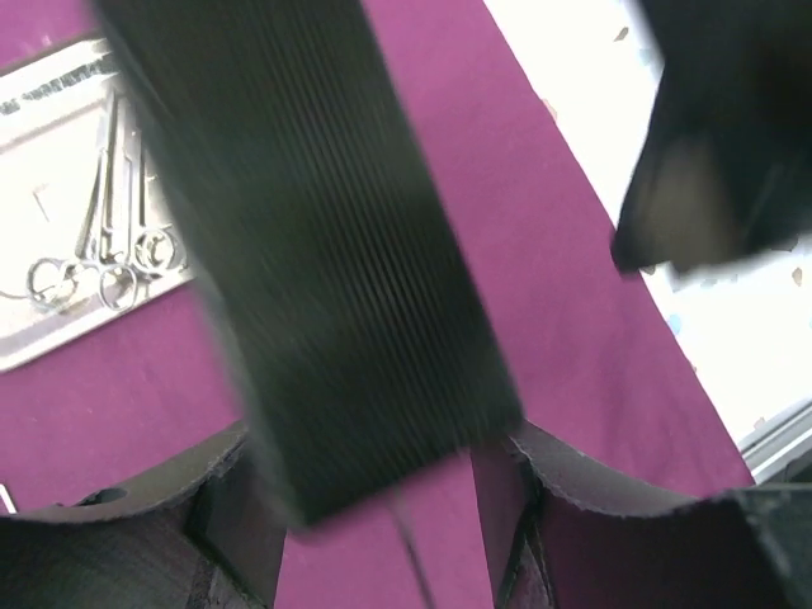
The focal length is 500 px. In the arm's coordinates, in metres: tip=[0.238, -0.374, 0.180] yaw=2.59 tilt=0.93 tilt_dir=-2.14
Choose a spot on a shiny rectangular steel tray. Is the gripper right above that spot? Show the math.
Shiny rectangular steel tray: pixel (52, 98)
Spot straight below the gripper: (389, 369)
Offset right in the picture ≈ -0.214 m
Offset up in the picture ≈ 0.170 m
Picture right, in the arm's axes = (cos(yaw), sin(yaw)) = (cos(2.59), sin(2.59)) = (-0.852, 0.524)
Picture up, in the arm's axes = (-sin(yaw), cos(yaw)) = (-0.524, -0.852)
Move = offset right * picture right + offset up * picture up = -0.214 * (-0.852, 0.524) + 0.170 * (-0.524, -0.852) = (0.093, -0.257) m
Target = tip + move = (0.238, -0.374) + (0.093, -0.257) = (0.331, -0.631) m
Distance to move = sqrt(0.093^2 + (-0.257)^2) = 0.273 m
Lined up (within 0.02 m)? 0.273 >= 0.02, so no
